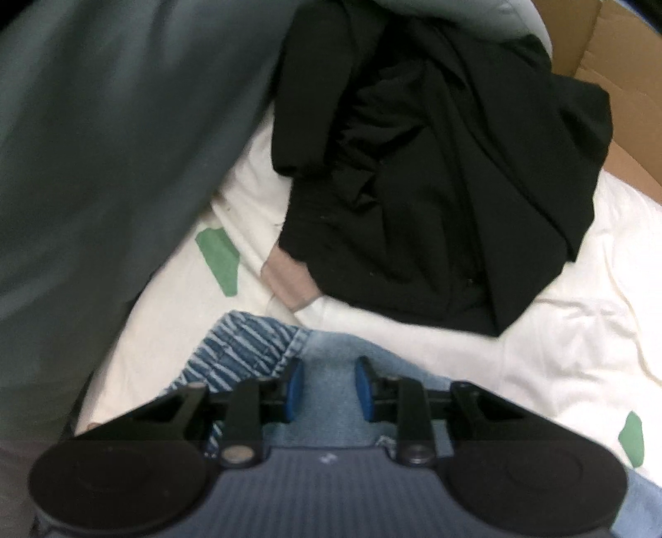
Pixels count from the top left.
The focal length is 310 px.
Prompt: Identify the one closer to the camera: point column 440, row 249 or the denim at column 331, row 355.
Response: That's the denim at column 331, row 355.

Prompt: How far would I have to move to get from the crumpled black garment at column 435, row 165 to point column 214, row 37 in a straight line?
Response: approx 16.7 centimeters

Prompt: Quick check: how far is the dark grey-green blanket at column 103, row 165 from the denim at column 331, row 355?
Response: Roughly 16.9 centimeters.

